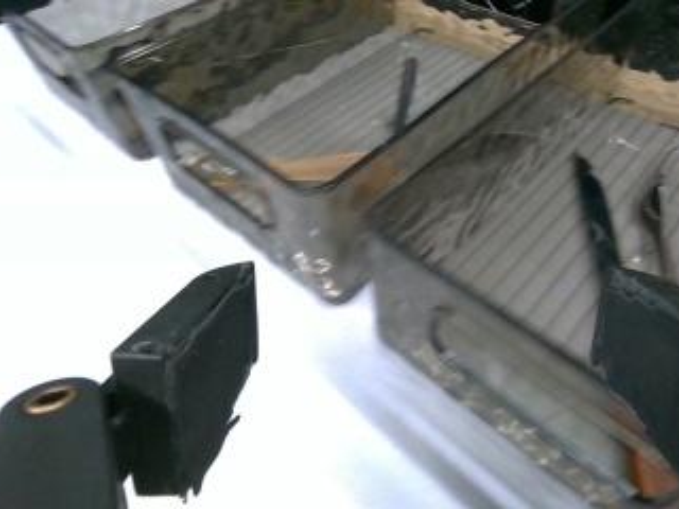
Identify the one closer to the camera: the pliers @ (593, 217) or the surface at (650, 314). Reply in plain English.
That's the surface at (650, 314).

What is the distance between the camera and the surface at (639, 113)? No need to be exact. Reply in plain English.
The surface at (639, 113) sits about 11 inches away.

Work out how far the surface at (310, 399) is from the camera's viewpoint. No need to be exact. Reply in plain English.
8 inches.

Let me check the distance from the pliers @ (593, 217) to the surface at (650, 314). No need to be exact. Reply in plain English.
That's roughly 7 inches.

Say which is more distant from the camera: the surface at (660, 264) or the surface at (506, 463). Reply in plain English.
It's the surface at (660, 264).

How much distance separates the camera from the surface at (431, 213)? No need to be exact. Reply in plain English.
Roughly 7 inches.

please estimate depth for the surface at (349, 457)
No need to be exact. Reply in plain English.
7 inches, roughly.

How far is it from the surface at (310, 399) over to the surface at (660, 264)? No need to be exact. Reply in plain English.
I'd say 7 inches.

